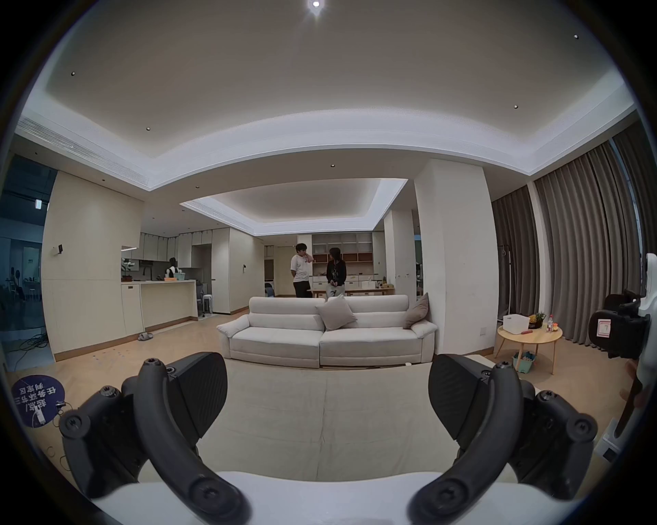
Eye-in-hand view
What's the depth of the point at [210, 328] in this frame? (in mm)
3361 millimeters
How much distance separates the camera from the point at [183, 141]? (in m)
1.663 meters
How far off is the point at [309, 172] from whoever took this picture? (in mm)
2262 millimeters
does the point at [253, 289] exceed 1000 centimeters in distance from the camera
no
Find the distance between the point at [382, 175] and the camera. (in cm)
236.3 centimeters
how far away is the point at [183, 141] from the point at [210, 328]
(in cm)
339.0 centimeters
